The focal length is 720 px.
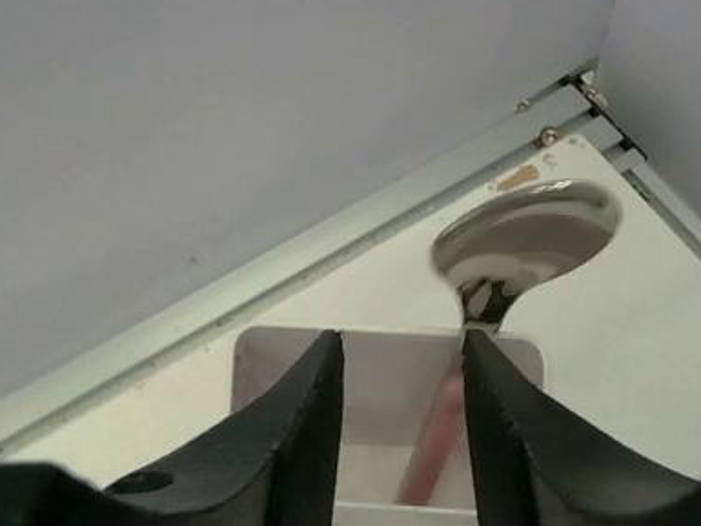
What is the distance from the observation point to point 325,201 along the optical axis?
0.40 metres

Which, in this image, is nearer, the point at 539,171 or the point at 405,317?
the point at 405,317

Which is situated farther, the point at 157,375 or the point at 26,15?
the point at 157,375

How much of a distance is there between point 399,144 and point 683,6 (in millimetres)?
165

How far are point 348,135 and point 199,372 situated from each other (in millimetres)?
140

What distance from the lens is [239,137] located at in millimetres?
327

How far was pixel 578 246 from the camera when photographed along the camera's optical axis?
14.93 inches

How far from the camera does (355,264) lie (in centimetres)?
38.3

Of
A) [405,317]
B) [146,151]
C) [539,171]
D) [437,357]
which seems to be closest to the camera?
[437,357]

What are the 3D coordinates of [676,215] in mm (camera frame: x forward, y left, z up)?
(386, -182, 27)

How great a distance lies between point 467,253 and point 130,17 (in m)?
0.21

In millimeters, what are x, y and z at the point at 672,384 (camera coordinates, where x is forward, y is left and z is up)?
(331, -154, -58)

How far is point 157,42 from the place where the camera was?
0.27 metres

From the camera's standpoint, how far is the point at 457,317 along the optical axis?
0.36 metres

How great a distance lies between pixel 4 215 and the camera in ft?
0.95

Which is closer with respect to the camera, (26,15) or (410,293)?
(26,15)

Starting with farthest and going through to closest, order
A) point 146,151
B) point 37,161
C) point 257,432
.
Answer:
1. point 146,151
2. point 37,161
3. point 257,432

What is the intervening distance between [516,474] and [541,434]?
1.4 centimetres

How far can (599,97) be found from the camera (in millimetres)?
437

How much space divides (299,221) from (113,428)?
5.54 inches

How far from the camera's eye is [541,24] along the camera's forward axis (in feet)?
1.25

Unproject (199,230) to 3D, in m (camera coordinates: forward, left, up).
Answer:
(0.363, 0.074, 0.017)
